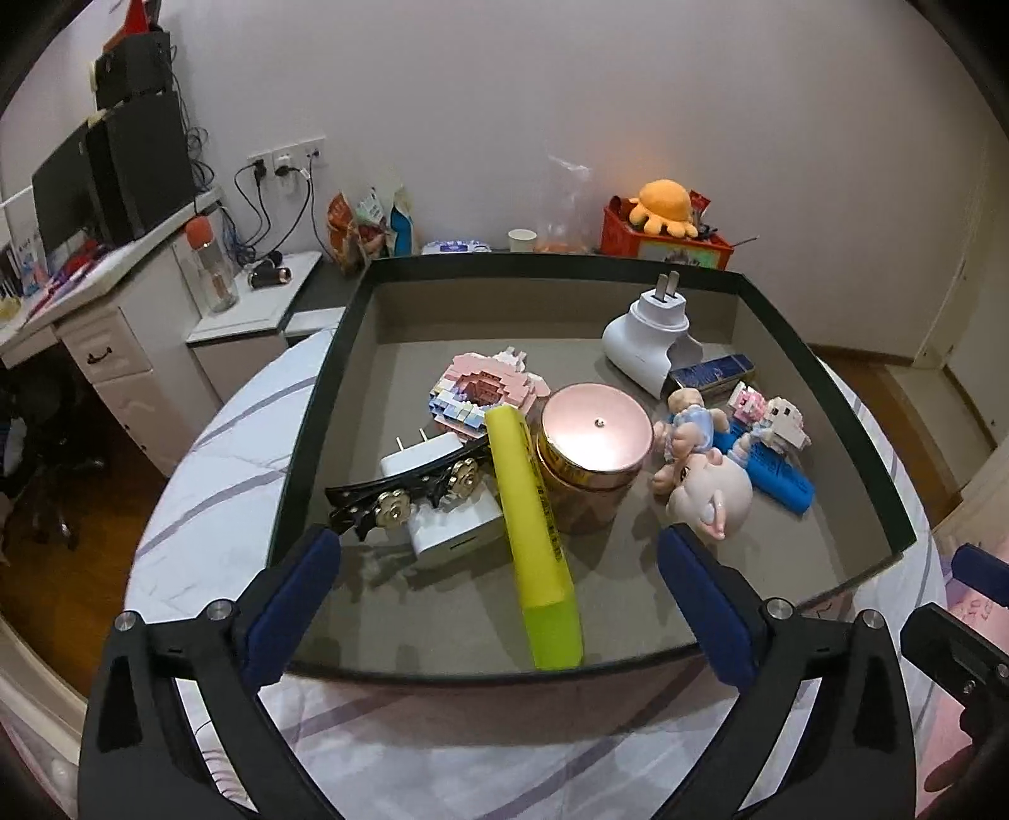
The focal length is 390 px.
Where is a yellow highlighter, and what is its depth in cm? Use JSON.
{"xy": [544, 585], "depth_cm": 12.3}
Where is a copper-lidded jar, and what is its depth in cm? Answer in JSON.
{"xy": [593, 439], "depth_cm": 14.0}
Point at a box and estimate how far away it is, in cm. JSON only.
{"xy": [622, 240], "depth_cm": 89.8}
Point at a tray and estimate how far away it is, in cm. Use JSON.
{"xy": [446, 624], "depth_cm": 14.2}
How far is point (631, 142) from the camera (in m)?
0.832
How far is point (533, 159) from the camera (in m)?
0.876
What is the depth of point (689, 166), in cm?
87.0
